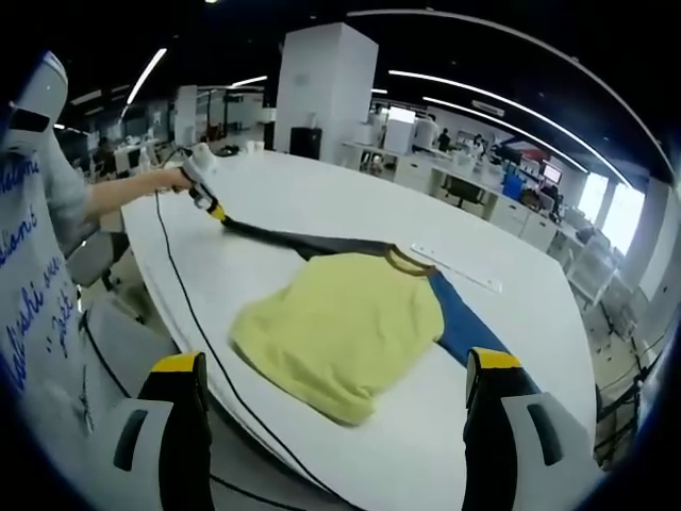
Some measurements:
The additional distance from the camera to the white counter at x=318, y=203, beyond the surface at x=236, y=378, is 52.2 cm.
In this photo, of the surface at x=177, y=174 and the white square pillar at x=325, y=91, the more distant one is the white square pillar at x=325, y=91.
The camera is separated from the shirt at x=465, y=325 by 38.8 cm.
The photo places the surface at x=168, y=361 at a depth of 7.9 cm.
